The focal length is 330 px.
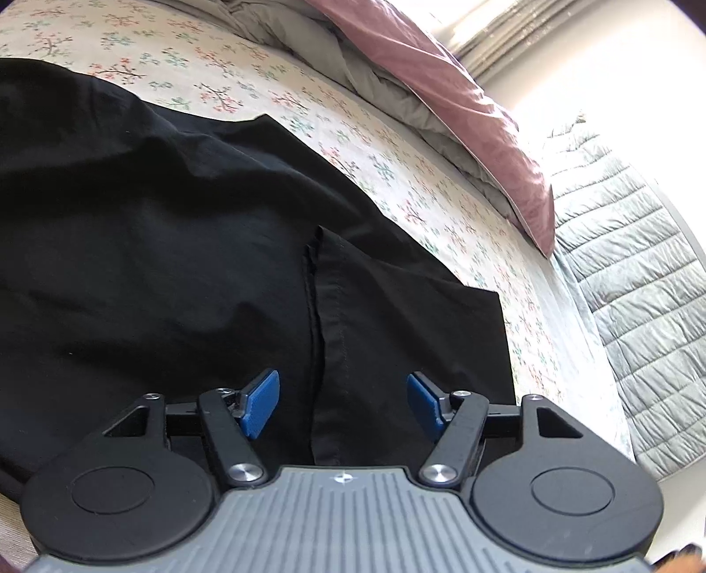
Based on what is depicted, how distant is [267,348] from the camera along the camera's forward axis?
6.75 inches

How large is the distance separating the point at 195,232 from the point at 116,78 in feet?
0.66

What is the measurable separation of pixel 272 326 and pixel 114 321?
0.282 ft

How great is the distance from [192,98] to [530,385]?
1.770 feet

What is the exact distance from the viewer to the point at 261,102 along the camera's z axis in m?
0.31

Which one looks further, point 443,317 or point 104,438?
point 443,317

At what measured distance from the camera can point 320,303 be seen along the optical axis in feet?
0.67

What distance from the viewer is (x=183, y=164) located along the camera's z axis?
0.17 metres

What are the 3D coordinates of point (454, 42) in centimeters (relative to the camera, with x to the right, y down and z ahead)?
(75.5, -174.5, 159.7)

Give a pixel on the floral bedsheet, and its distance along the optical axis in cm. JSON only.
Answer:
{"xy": [397, 176], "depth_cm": 42.4}

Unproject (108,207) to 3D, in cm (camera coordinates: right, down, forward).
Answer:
(-12.7, -5.1, 13.9)

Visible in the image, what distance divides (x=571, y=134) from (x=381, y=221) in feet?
5.41

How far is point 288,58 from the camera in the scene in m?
0.43

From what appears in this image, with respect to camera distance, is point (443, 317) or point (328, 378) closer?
point (328, 378)

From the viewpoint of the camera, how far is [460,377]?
0.25 metres

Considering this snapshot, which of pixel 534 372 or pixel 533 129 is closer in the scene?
pixel 534 372

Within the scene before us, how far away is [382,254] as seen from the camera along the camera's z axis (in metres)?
0.28

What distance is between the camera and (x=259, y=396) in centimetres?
10.5
